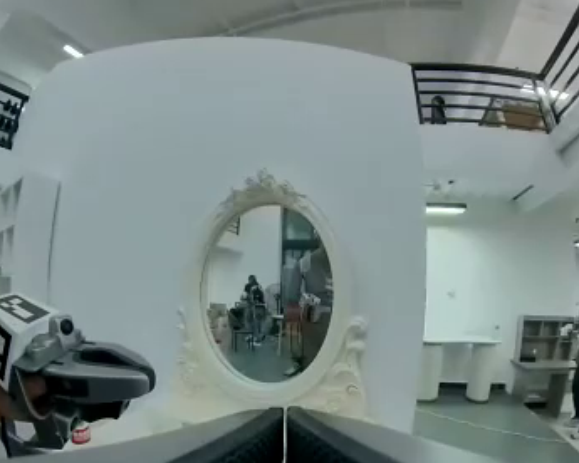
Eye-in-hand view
What distance is pixel (393, 126) from the camera at?
[1] 133 centimetres [2] 422 centimetres [3] 74 centimetres [4] 237 centimetres
Answer: [3] 74 centimetres
Distance of pixel (227, 406) from the lens?
[1] 66 centimetres [2] 185 centimetres [3] 110 centimetres
Answer: [1] 66 centimetres
how far behind pixel (91, 358), depth-wise, is pixel (91, 135)?
[1] 344 centimetres [2] 198 centimetres [3] 114 centimetres [4] 66 centimetres
Answer: [3] 114 centimetres
